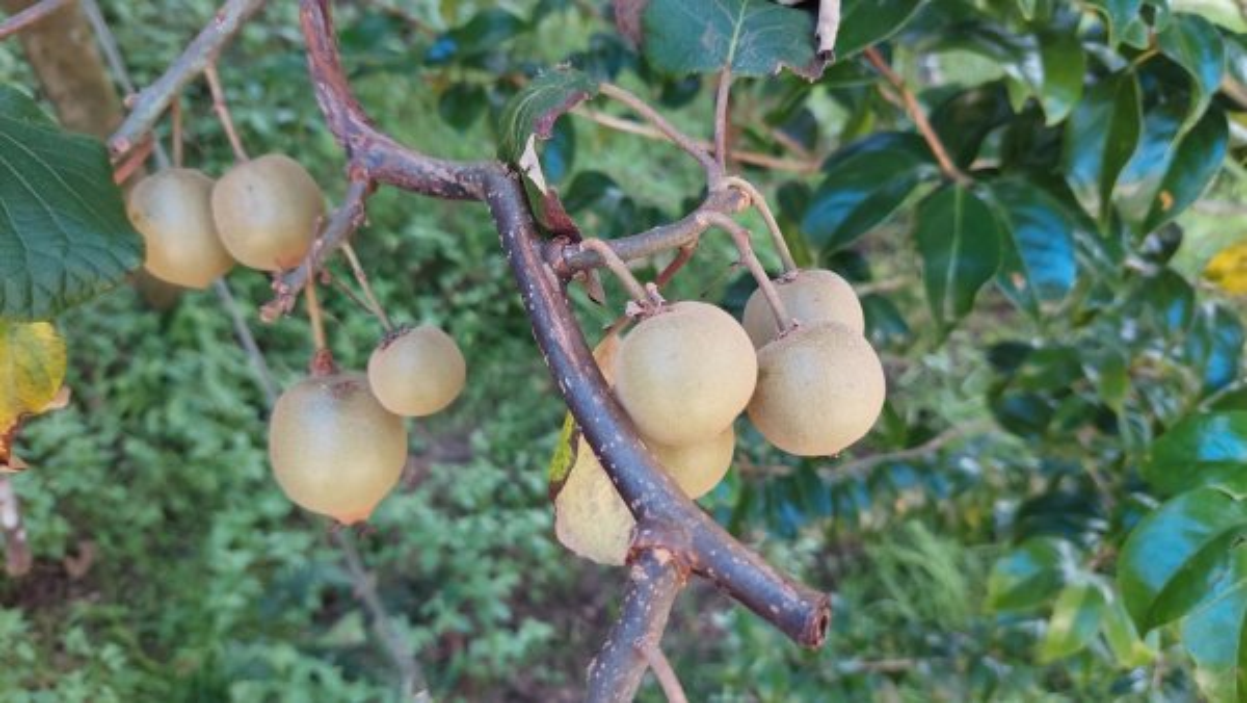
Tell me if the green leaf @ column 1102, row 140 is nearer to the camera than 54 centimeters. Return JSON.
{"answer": false}
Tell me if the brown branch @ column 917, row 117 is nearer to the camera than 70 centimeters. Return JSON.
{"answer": false}
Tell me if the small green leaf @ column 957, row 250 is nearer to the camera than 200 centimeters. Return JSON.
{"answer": true}
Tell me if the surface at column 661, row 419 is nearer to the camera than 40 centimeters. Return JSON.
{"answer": false}
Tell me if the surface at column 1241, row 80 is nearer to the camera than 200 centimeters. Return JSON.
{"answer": true}
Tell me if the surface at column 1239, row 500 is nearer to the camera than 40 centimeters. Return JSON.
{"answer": false}
